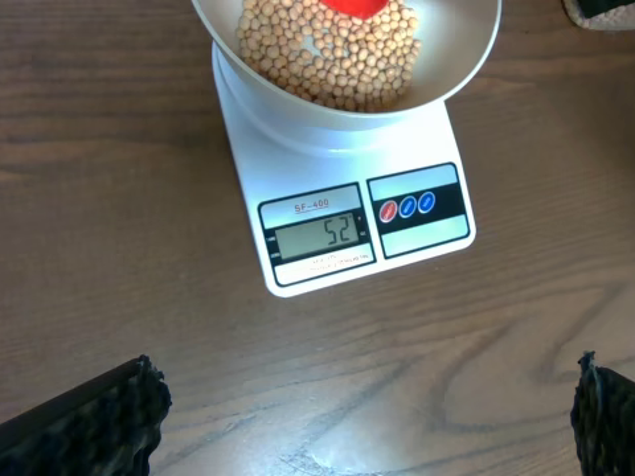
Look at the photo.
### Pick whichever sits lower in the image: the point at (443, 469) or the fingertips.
The point at (443, 469) is lower in the image.

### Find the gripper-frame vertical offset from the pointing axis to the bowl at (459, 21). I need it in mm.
Move 76 millimeters up.

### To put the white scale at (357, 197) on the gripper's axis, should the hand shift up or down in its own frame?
Move down.

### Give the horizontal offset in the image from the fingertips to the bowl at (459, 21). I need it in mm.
Close to 52 millimeters right.

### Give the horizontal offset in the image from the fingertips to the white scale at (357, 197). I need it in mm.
Close to 10 millimeters left.

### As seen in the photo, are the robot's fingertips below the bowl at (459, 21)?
Yes.

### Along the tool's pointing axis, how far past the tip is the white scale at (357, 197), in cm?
19.8 centimeters.

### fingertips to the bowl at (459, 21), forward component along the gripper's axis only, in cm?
21.6 centimeters or so.

